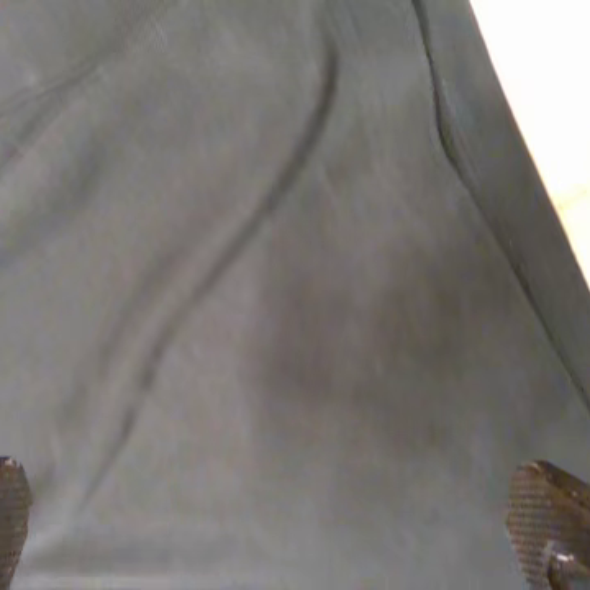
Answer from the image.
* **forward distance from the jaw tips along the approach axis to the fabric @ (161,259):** 11.5 centimeters
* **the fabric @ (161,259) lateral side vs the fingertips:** left
